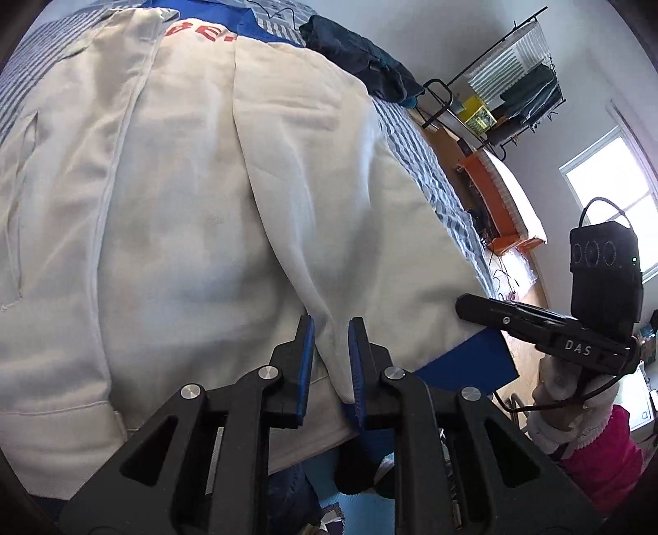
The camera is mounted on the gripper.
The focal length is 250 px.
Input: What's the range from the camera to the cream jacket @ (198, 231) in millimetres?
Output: 148
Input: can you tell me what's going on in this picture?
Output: black gripper jaws are in front of a cream garment spread over a striped bed, with a second black device held by a gloved hand at the right, in a room with a window and a clothes rack.
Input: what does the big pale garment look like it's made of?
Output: it looks like a smooth woven fabric.
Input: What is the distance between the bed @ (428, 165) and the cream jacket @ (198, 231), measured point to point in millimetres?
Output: 422
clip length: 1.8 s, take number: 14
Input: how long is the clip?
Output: 1.8 s
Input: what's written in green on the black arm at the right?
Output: the lettering is white, and says DAS
